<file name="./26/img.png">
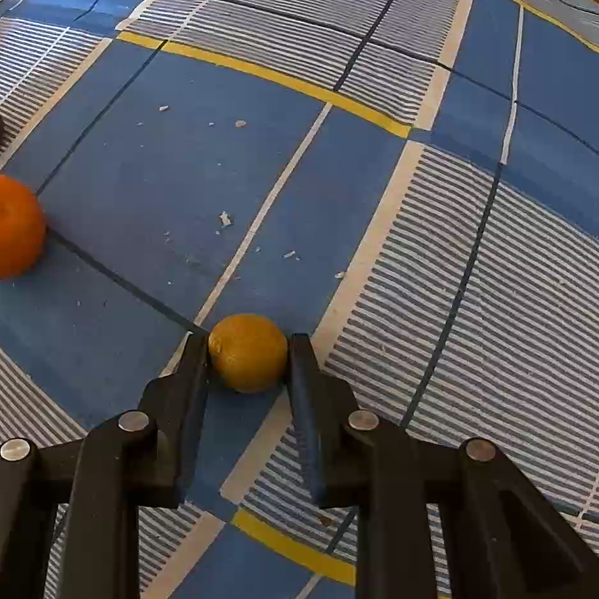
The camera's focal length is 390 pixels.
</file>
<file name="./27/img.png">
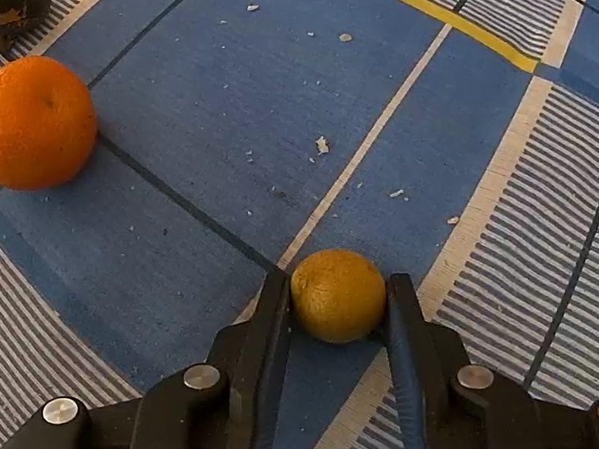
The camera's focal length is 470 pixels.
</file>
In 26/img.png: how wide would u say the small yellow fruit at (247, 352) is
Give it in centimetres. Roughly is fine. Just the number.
2
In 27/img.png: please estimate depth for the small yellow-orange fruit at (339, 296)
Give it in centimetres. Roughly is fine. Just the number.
11
